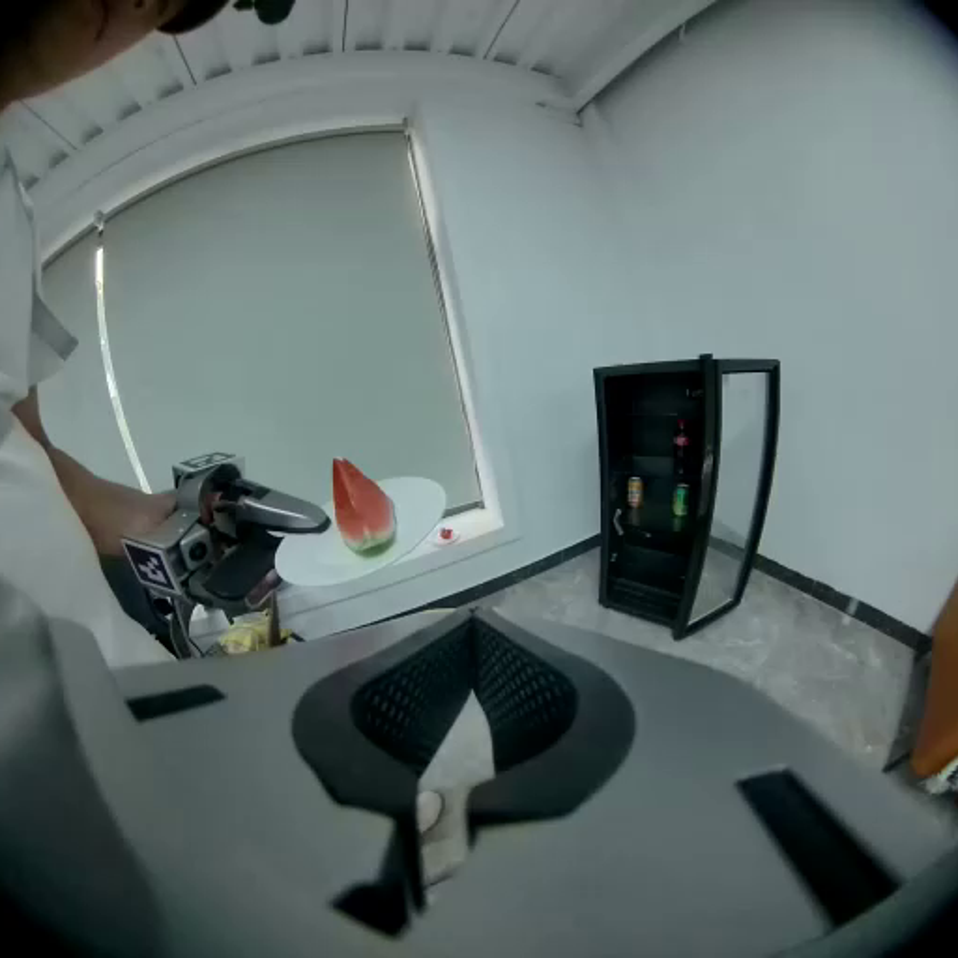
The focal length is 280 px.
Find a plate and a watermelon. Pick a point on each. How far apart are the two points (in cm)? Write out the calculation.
Plate: pixel (305, 560), depth: about 18.4 cm
Watermelon: pixel (363, 509), depth: about 17.5 cm
Gap in the image plane: about 6.6 cm
Depth gap = 18.4 - 17.5 = 0.9 cm
Straight-line distance = sqrt(gap in the image plane^2 + depth gap^2) = sqrt(6.6^2 + 0.9^2) = 6.7 cm
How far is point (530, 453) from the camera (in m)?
1.329
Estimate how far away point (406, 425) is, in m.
1.249
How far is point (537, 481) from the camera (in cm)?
138.0
